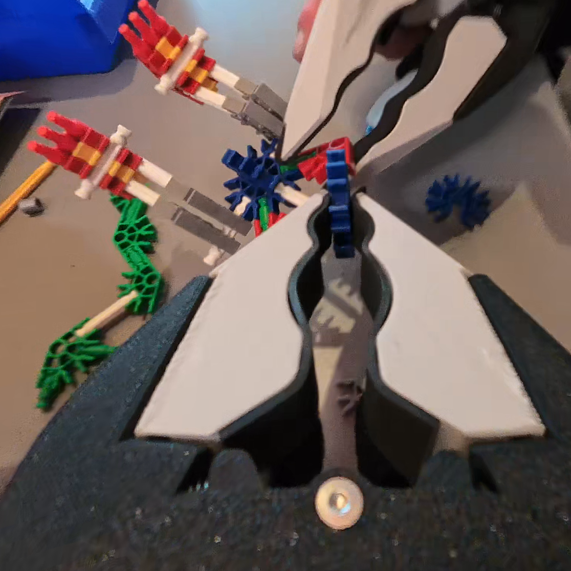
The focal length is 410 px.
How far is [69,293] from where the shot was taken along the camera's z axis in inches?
10.02

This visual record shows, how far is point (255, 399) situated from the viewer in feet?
0.236

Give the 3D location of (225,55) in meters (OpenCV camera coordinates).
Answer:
(-0.045, -0.187, 0.323)

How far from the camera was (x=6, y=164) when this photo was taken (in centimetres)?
30.7

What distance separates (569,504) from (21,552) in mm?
69

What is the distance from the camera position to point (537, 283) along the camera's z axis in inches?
8.05

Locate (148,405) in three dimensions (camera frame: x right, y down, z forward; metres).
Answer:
(-0.021, 0.019, 0.074)

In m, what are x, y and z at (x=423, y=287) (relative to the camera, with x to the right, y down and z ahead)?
(0.031, 0.000, 0.088)

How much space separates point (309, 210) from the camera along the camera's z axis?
0.387 feet

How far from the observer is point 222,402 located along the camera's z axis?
0.237ft

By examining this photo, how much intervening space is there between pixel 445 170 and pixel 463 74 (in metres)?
0.094

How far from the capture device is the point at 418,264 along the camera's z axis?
9.4cm

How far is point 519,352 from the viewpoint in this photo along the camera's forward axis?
0.072 meters

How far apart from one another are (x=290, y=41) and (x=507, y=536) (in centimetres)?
35.5

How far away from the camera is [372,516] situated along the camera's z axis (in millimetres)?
53
